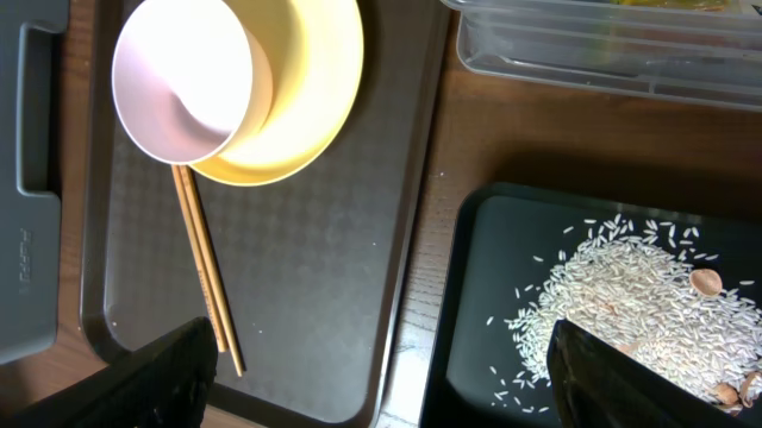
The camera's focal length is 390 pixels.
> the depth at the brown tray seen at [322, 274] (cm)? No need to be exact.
Approximately 30 centimeters
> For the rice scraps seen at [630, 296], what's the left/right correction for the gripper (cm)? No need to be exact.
15 centimeters to the right
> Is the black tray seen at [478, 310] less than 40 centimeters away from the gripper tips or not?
Yes
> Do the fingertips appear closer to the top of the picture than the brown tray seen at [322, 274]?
No
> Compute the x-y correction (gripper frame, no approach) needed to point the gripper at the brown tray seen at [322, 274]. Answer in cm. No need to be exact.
4 centimeters to the left, 10 centimeters down
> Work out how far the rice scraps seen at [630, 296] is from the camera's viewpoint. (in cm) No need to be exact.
Approximately 23 centimeters
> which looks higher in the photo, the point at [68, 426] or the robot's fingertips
The robot's fingertips
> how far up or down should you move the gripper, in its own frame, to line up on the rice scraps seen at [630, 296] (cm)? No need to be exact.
7 centimeters down
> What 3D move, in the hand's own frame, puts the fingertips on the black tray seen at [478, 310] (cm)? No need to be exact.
7 centimeters to the right, 10 centimeters down, 14 centimeters forward
